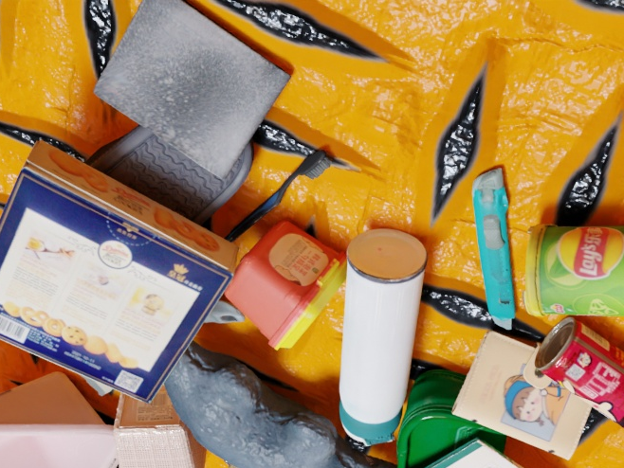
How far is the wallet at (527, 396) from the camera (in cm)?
77.0
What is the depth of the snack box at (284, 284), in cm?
75.5
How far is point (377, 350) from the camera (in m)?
0.755
